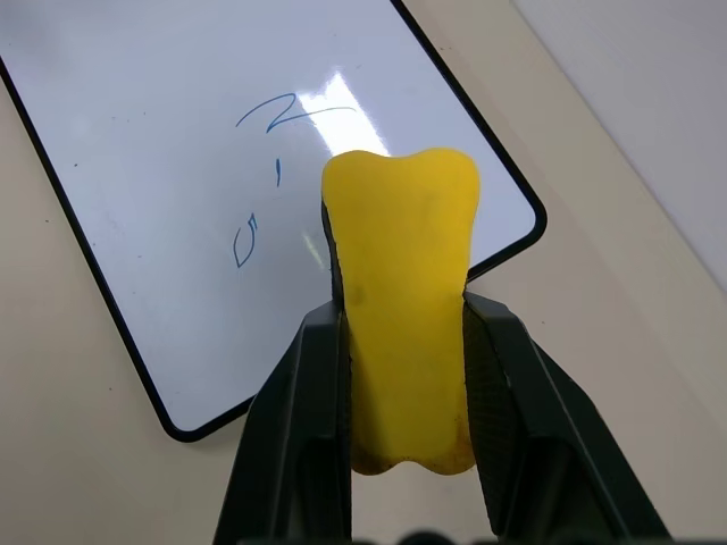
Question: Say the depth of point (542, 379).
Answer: 68 millimeters.

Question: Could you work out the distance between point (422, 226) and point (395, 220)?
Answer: 6 millimeters.

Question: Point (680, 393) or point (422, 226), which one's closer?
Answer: Point (422, 226).

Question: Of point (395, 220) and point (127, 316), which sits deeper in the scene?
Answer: Point (127, 316).

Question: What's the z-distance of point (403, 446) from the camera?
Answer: 85 millimeters.

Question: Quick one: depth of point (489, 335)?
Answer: 76 millimeters.

